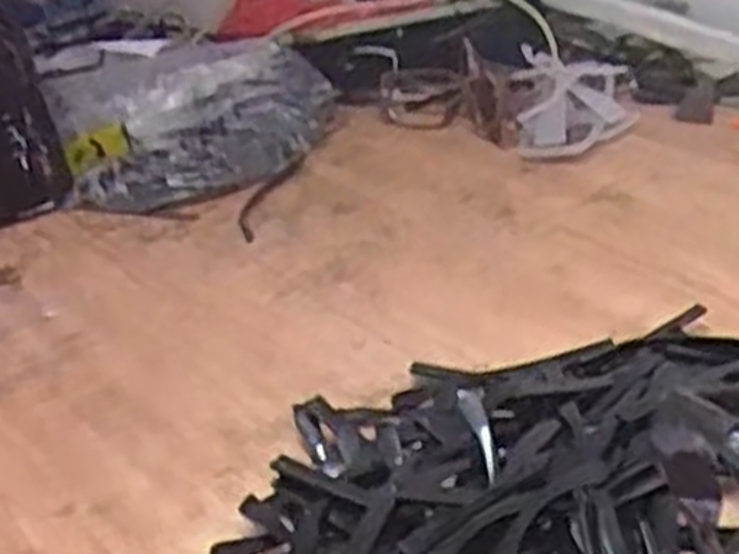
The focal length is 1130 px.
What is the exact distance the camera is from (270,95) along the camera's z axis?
1216 millimetres

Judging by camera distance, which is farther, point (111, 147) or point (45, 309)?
point (111, 147)

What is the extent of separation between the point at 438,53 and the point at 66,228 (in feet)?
1.494

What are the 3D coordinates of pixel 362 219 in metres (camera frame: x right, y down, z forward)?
(-0.006, -0.052, 1.015)

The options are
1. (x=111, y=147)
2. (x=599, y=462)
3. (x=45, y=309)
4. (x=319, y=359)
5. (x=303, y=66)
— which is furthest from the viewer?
(x=303, y=66)

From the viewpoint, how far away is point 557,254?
0.934 metres

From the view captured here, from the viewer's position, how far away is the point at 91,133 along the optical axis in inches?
44.21

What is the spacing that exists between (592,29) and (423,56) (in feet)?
0.712

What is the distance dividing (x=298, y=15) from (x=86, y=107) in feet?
0.800

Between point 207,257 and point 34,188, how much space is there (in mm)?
212

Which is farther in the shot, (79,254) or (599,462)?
(79,254)

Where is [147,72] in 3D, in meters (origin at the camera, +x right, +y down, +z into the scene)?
(-0.232, -0.215, 1.208)

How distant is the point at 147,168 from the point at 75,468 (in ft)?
1.314

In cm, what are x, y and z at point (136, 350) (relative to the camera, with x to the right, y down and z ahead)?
(-17.2, 5.5, 85.6)

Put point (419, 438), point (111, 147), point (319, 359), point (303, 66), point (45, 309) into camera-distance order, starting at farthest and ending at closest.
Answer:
1. point (303, 66)
2. point (111, 147)
3. point (45, 309)
4. point (319, 359)
5. point (419, 438)

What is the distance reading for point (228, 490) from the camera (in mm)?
695

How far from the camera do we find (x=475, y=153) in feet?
3.718

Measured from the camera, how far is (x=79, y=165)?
113.5cm

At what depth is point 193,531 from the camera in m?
0.668

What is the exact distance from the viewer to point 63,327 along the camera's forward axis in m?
0.897

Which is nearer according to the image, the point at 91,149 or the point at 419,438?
the point at 419,438

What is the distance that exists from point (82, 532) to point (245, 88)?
63.4 cm

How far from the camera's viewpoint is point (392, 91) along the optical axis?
1.242 metres
